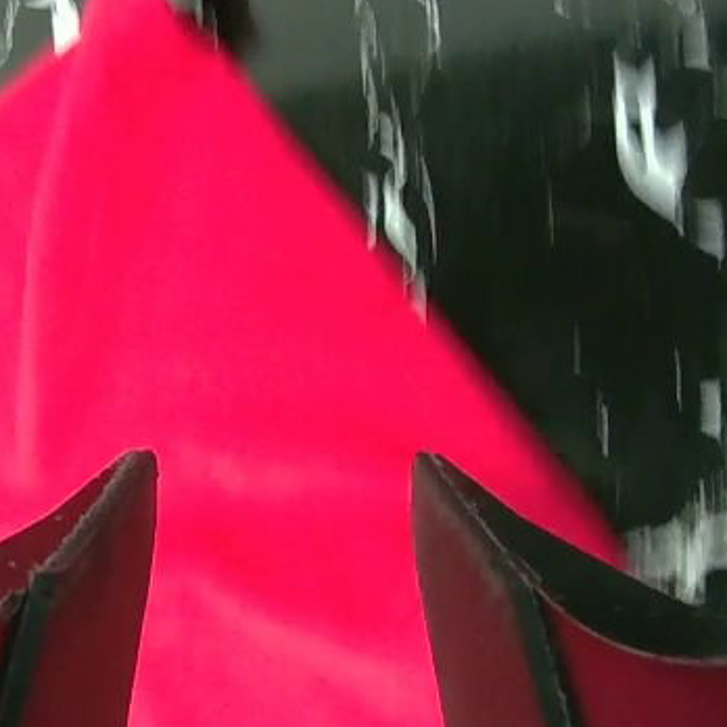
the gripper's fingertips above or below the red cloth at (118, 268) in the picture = below
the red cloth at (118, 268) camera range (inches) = 8.3
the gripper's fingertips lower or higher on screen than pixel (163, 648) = higher
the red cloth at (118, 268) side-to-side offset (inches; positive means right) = -1.7
